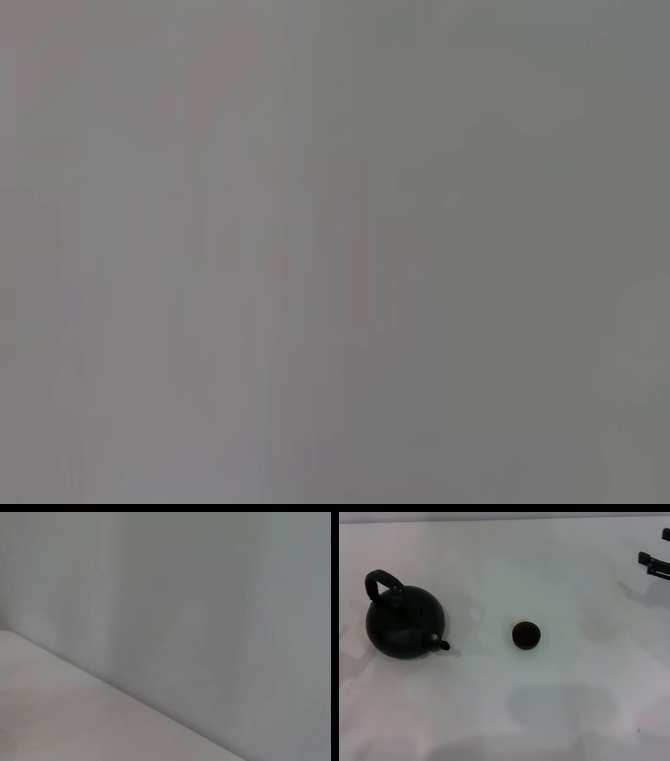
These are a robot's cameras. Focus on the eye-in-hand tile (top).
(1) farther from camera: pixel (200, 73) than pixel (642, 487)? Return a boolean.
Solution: false
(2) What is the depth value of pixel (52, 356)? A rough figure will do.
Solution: The depth is 400 millimetres.
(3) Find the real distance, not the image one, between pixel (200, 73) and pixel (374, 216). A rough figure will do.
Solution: 72 millimetres
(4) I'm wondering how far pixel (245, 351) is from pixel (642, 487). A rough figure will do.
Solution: roughly 150 millimetres
